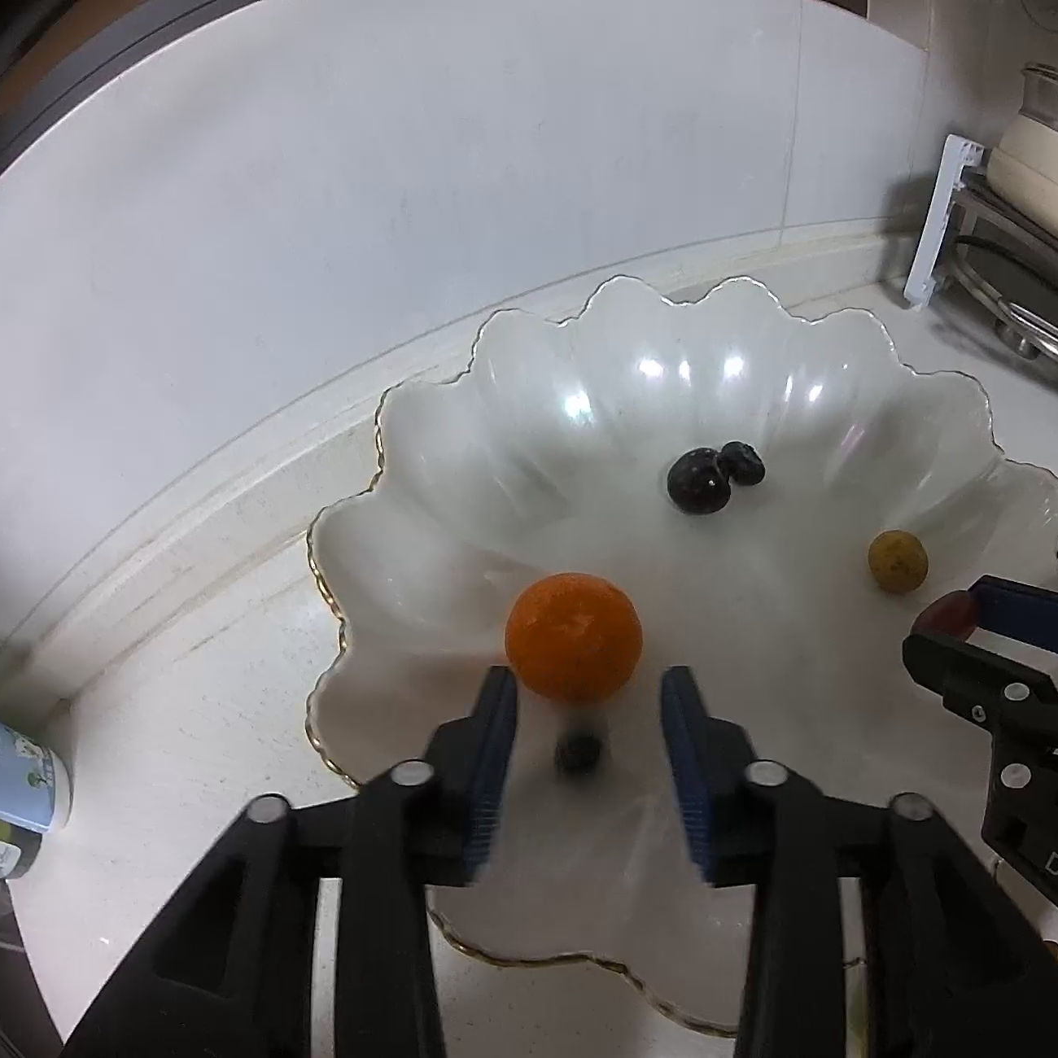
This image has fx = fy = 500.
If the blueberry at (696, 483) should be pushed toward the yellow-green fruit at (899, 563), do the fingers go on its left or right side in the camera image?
Left.

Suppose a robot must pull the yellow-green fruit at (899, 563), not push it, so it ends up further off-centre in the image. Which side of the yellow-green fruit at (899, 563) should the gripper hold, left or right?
Right.

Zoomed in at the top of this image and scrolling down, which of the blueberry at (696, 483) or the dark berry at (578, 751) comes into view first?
The blueberry.

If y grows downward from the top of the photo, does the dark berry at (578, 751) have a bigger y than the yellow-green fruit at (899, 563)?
Yes.

